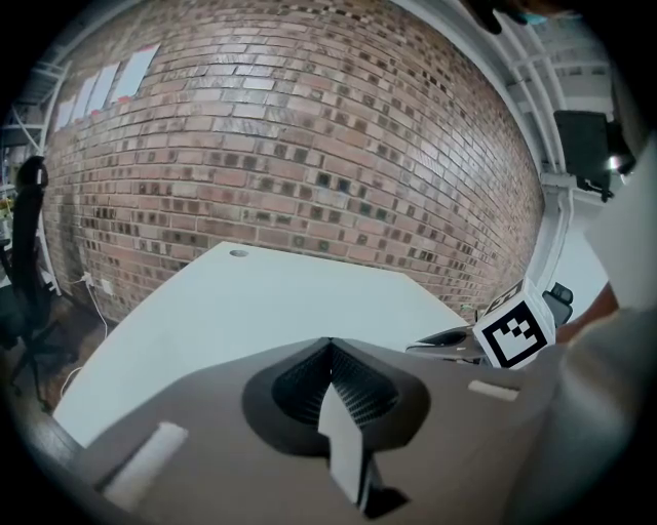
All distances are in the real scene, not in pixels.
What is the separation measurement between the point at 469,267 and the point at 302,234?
114.4 centimetres

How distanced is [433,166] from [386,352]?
81.6 cm

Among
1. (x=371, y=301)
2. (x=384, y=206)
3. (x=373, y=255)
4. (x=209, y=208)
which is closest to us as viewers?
(x=371, y=301)

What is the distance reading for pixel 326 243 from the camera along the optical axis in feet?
1.955

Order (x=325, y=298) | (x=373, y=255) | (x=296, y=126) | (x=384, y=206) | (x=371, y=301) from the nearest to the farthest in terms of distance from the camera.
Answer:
(x=325, y=298) → (x=371, y=301) → (x=296, y=126) → (x=384, y=206) → (x=373, y=255)

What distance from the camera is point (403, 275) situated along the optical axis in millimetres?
685

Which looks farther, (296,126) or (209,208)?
(209,208)

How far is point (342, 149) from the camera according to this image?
0.474 meters

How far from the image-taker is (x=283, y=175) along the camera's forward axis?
47.2 cm

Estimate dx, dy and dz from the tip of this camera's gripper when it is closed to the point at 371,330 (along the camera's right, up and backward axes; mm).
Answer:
(74, -78, -165)

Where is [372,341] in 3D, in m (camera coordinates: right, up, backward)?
(0.077, -0.139, -0.246)

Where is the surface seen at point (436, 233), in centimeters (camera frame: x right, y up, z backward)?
(55.9, 14.9, -69.3)

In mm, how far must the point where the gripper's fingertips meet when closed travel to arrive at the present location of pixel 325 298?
234

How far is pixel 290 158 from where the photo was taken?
45.4 centimetres

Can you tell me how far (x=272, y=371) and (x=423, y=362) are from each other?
0.253 ft

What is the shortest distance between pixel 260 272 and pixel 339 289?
208mm

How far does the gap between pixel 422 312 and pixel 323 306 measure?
0.954 ft

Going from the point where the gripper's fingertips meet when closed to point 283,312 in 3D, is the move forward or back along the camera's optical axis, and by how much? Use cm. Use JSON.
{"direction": "forward", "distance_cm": 15.4}

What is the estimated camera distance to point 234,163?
41.8 centimetres

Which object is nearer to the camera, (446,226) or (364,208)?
(364,208)

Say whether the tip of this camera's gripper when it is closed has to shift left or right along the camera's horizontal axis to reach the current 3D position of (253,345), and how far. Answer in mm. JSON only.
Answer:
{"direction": "left", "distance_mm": 109}

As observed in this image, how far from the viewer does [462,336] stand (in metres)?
0.170

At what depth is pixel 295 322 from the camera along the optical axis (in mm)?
249

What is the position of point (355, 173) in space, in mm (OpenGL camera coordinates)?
(101, 325, -517)

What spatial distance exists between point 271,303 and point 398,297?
1.189 feet

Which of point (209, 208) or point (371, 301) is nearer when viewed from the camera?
point (371, 301)

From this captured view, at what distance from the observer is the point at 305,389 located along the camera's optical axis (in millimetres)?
73
